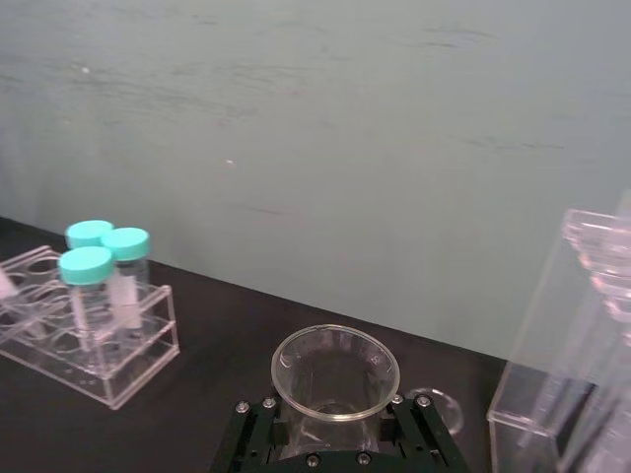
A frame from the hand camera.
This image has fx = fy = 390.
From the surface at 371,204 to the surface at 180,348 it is 39.0 cm.
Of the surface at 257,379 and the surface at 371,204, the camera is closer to the surface at 257,379.
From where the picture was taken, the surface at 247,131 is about 69.2 cm away.
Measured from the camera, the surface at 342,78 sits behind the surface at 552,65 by 11.3 cm.
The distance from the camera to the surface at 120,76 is 75.8 cm.
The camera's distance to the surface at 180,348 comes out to 37.4 cm.
